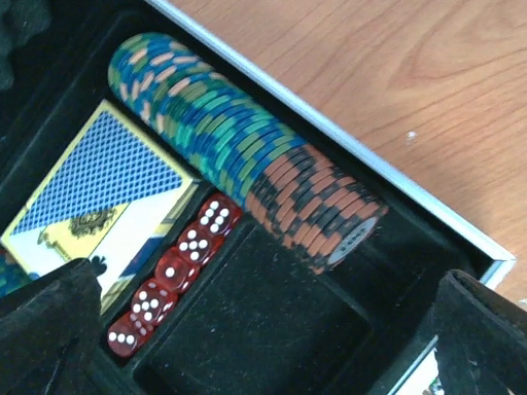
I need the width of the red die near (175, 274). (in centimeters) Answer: 1.9cm
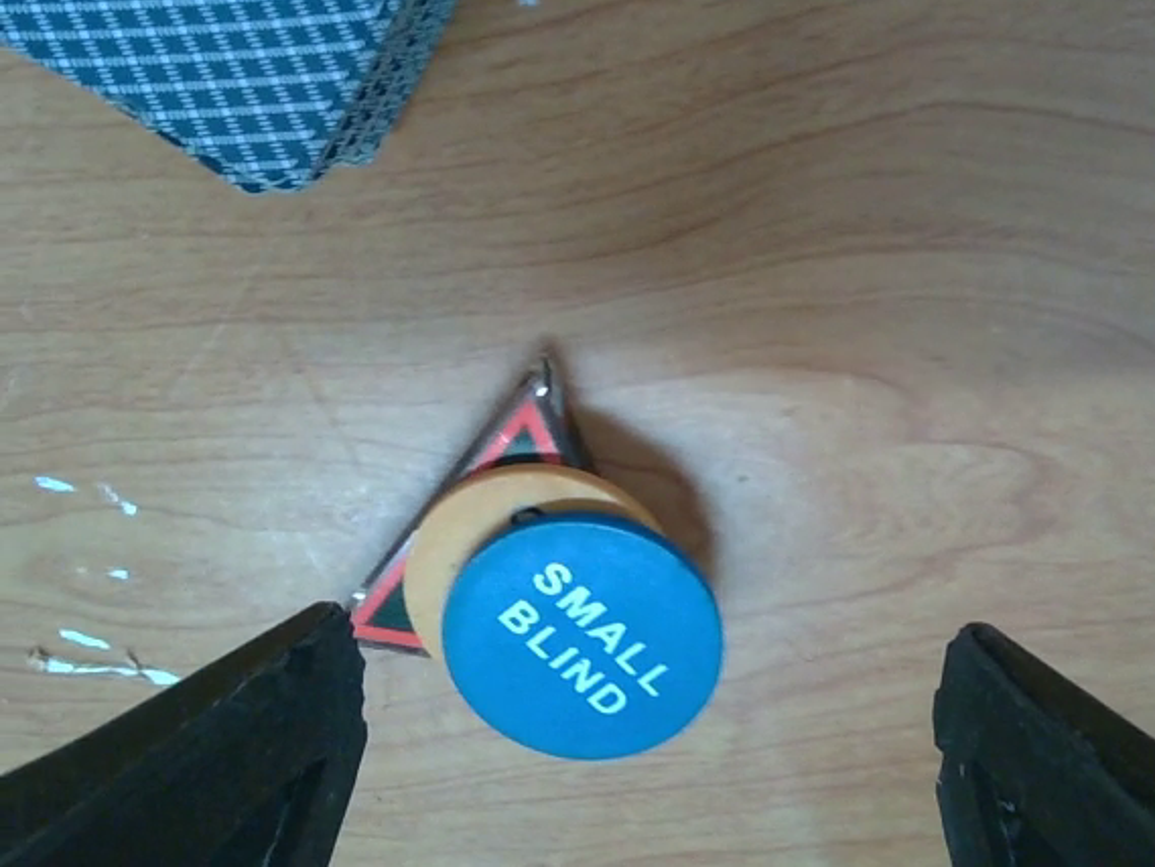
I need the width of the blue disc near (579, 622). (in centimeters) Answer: 4.7cm
